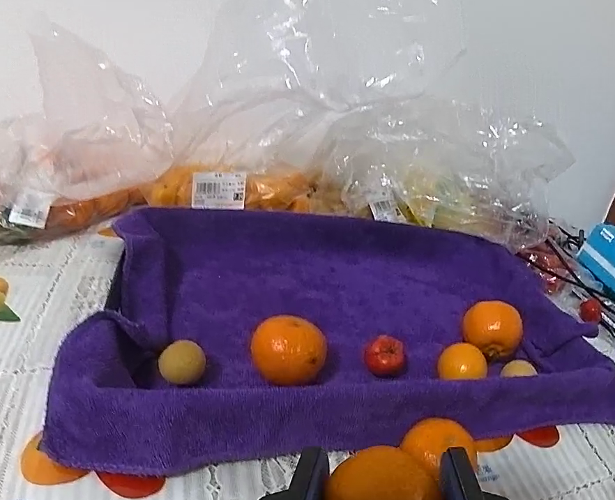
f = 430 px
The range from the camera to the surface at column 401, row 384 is 202mm.
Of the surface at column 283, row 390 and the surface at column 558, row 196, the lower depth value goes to the surface at column 283, row 390.
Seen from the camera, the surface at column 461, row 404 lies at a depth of 208mm.
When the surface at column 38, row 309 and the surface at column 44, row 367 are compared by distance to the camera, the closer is the surface at column 44, row 367.
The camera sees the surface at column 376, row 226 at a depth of 388mm.
